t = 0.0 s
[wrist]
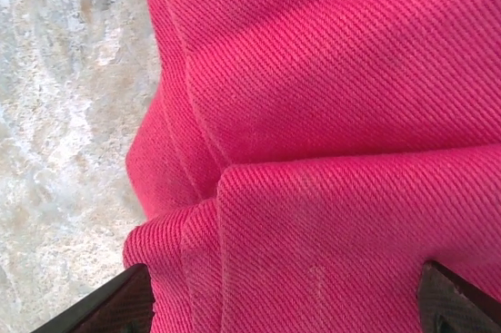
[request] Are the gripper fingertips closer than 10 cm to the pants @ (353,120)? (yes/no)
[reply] yes
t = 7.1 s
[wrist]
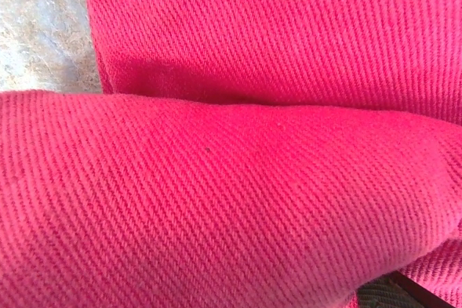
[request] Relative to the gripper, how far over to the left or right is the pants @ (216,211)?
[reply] 0.4 cm to the left
